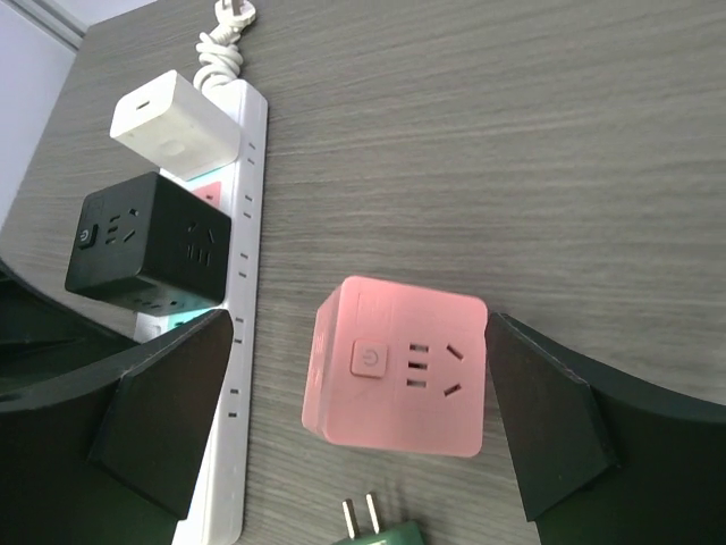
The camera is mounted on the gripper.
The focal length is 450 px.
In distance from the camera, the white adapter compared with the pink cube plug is farther.
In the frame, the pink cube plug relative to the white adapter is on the right.
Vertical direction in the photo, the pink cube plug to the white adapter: up.
